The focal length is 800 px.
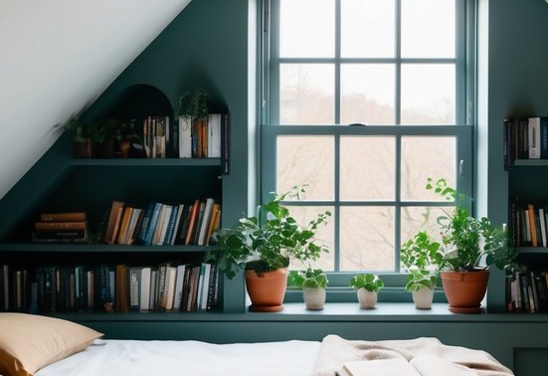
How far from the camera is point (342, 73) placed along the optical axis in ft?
14.8

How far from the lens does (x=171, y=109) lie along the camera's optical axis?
14.5ft

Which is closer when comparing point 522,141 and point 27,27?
point 27,27

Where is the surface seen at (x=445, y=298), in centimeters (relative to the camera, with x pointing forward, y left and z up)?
(439, -95, -62)

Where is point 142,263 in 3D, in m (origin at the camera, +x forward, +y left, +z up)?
(4.42, 0.69, -0.40)

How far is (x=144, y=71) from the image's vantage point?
4252 millimetres

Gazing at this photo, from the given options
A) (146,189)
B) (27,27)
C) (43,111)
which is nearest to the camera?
(27,27)

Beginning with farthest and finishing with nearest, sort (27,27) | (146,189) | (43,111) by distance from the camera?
(146,189)
(43,111)
(27,27)

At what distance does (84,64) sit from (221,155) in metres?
0.81

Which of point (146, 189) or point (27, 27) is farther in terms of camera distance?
point (146, 189)

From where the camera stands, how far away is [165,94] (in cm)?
424

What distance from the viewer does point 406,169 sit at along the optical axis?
4.40 metres

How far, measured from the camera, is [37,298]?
4.23m

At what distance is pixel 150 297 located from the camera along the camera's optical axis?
13.7 ft

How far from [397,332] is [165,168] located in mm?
1543

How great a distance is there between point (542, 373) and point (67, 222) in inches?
99.1

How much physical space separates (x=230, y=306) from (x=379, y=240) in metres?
0.92

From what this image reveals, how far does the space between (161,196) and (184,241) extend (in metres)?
0.39

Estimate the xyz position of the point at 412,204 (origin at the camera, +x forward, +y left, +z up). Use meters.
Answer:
(4.38, -0.77, -0.09)

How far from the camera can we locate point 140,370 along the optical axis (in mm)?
3061

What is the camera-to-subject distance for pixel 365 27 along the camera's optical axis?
4.49 metres

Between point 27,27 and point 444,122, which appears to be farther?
point 444,122

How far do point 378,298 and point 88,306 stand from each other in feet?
4.94
